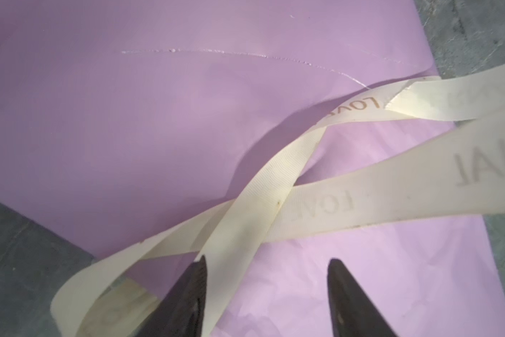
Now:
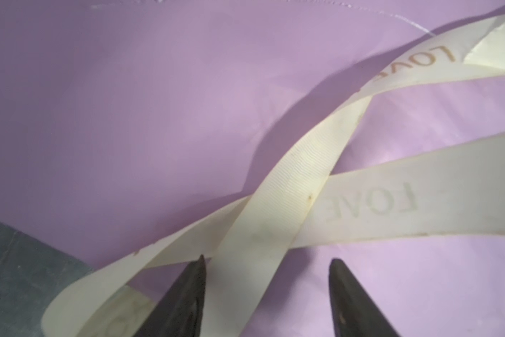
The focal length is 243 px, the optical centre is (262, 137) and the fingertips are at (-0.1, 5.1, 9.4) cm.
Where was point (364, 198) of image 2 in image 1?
[319, 203]
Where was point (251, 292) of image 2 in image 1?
[230, 278]
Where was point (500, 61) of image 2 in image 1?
[408, 110]
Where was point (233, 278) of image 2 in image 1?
[217, 269]
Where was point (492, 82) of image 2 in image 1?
[409, 123]
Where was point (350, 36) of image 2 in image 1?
[310, 85]
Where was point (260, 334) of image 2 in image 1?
[236, 317]
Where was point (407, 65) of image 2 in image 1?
[348, 108]
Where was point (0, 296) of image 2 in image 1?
out of view
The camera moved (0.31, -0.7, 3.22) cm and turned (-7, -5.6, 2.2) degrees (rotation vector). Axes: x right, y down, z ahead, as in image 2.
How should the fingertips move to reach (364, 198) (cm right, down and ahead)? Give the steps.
Match in image 1: (319, 203)
Lens distortion: small
With the camera's turn undone = (319, 203) rotated by (7, 5.6, -2.2) degrees = (345, 171)
Shift in y = 171 - 198 = -27 px
Pixels from centre = 171 - 137 = 34 px
Depth = (focal length * move down - pixels from centre * move ahead) / shift = (243 * (-0.7) - 34 * 3.22) / (-27) = (-170.1 - 109.48) / (-27) = -279.58 / (-27) = 10.4 cm
Right of the camera: about 4.3 cm
Down from the camera: about 2.4 cm
From the fingertips = (right, down, depth) - fingertips = (4.3, 2.4, 10.4) - (-0.1, 5.1, 9.4) = (4.4, -2.7, 1.0) cm
Is that point where the fingertips would close? no
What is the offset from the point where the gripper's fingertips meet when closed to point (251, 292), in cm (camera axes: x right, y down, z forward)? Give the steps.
Match in image 1: (230, 278)
Lens distortion: small
With the camera's turn undone = (230, 278) rotated by (7, 5.6, -2.2) degrees = (260, 241)
Shift in y = 241 - 292 = -51 px
Pixels from centre = 241 - 137 = 104 px
Depth = (focal length * move down - pixels from centre * move ahead) / shift = (243 * (-0.7) - 104 * 3.22) / (-51) = (-170.1 - 334.88) / (-51) = -504.98 / (-51) = 9.9 cm
Right of the camera: about -0.4 cm
Down from the camera: about 5.9 cm
From the fingertips = (right, down, depth) - fingertips = (-0.4, 5.9, 9.9) - (-0.1, 5.1, 9.4) = (-0.3, 0.8, 0.5) cm
Is that point where the fingertips would close? yes
